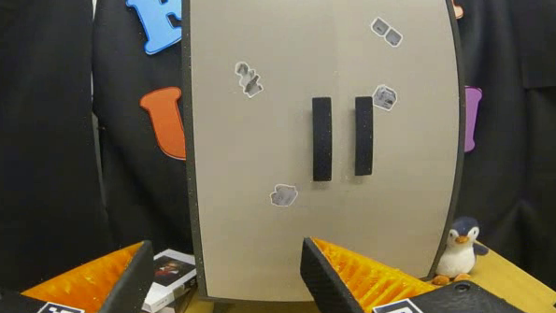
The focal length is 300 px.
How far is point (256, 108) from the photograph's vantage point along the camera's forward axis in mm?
450

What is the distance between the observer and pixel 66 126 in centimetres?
80.1

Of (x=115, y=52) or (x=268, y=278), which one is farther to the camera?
(x=115, y=52)

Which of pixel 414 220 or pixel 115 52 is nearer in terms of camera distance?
pixel 414 220

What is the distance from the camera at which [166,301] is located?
24.89 inches

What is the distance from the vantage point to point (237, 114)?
45.1 cm

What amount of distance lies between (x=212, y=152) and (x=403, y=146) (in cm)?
31.9

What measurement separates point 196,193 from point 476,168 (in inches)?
40.76

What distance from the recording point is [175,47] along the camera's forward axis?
93.3 centimetres

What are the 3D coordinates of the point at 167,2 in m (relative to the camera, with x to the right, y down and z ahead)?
(-0.385, -0.626, 0.885)

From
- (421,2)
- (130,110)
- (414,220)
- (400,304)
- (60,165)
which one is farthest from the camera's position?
(130,110)

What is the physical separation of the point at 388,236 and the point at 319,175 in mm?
206

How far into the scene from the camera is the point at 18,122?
23.64 inches

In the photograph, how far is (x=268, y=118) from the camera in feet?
1.493

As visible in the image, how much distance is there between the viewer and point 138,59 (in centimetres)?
92.7

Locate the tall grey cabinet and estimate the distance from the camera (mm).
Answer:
(321, 99), 444 mm

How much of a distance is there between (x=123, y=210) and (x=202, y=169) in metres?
0.788

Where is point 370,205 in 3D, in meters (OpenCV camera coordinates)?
(0.162, 0.099, 0.501)
